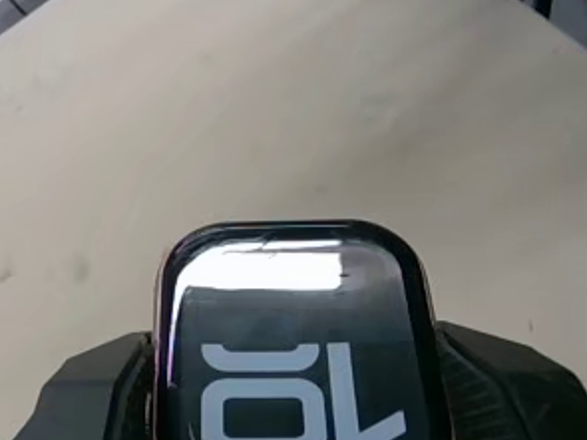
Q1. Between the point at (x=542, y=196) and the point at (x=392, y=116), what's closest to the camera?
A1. point at (x=542, y=196)

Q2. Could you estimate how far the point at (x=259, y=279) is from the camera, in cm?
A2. 10.0

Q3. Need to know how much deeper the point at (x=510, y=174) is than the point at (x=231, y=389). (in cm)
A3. 15.5

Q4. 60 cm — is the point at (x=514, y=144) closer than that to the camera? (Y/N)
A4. Y

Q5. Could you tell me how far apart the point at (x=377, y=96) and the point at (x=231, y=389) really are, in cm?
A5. 23.3

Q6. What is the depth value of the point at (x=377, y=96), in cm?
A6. 30.8

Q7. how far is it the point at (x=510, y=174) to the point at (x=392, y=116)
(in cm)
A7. 6.4

